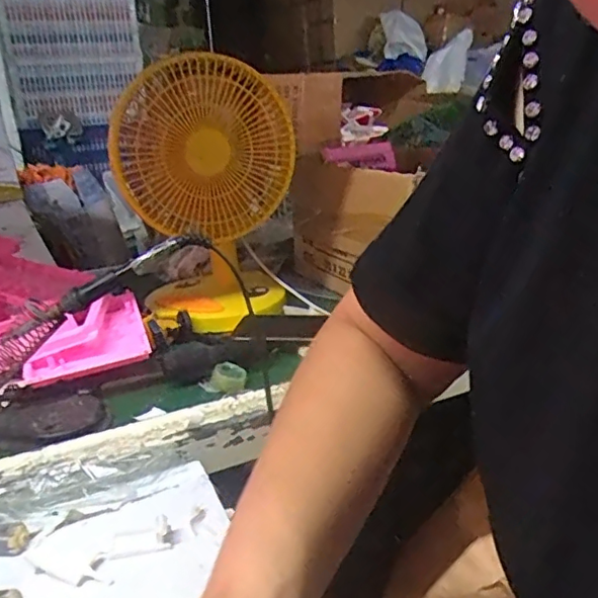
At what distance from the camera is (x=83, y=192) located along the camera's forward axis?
2002mm

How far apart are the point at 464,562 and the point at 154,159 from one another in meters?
0.690

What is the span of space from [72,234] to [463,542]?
5.558 feet

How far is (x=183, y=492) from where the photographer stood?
0.449m

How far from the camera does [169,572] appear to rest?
1.228 ft

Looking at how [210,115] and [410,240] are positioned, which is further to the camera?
[210,115]

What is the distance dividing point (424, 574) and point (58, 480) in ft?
1.963

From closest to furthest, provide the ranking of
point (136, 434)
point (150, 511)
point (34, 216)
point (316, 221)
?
1. point (150, 511)
2. point (136, 434)
3. point (316, 221)
4. point (34, 216)

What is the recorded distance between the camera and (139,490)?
451mm

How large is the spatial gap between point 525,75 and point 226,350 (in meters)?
0.449

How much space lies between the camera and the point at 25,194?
6.313ft

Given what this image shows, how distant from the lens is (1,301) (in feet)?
2.441

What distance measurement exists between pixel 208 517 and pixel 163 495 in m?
0.048

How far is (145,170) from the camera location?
2.195 feet

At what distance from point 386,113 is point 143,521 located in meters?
2.222

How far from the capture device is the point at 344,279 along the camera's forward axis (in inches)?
32.99

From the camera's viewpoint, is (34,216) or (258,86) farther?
(34,216)

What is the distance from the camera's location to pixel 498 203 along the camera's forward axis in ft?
0.871

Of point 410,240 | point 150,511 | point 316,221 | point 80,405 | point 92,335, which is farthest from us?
point 316,221

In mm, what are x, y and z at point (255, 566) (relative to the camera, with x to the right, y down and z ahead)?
(-17, 107, 234)

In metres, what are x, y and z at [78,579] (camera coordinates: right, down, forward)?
(-0.141, 0.179, 0.373)

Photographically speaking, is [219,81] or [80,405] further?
[219,81]

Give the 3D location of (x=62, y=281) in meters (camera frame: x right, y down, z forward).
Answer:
(-0.364, -0.027, 0.896)
